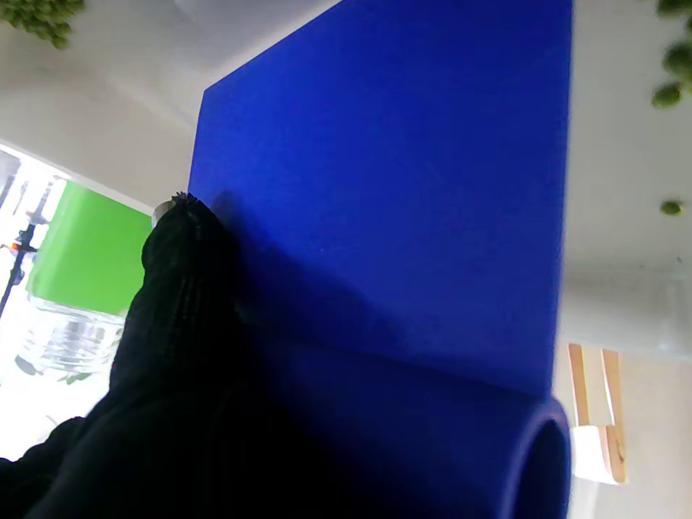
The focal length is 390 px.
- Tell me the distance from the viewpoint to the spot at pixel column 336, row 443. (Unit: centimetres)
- 6.2 centimetres or so.
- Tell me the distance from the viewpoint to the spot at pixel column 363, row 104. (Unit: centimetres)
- 8.0 centimetres or so.
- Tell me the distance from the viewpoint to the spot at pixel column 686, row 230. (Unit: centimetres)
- 17.0 centimetres or so.
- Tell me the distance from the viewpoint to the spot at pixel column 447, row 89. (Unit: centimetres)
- 6.8 centimetres or so.
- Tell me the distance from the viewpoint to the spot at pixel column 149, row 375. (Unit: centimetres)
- 5.8 centimetres or so.
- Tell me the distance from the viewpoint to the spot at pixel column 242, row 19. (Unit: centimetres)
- 10.9 centimetres or so.
